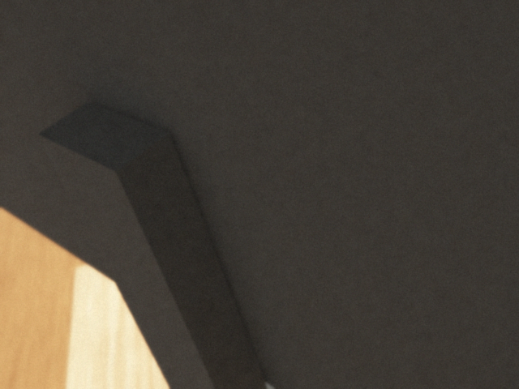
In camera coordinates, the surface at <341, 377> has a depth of 28.0 cm.
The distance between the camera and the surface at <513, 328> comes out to 18.6 cm.
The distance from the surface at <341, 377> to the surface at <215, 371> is 6.2 cm.
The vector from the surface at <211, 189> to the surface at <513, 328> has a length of 12.0 cm.
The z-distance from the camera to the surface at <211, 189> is 26.3 cm.
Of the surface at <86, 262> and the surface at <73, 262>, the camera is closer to the surface at <86, 262>.
